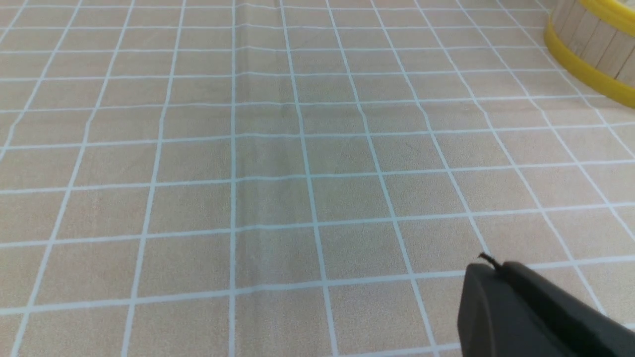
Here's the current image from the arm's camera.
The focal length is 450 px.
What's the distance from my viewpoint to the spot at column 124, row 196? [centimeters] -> The depth is 26.8 centimeters.
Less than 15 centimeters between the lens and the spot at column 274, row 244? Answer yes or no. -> no
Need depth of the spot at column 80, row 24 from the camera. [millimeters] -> Close to 402 millimeters.
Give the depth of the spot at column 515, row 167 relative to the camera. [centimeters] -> Roughly 30.9 centimeters from the viewpoint.
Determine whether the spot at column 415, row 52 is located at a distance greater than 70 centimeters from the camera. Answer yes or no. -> no
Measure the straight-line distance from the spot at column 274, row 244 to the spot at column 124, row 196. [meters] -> Close to 0.096 meters.
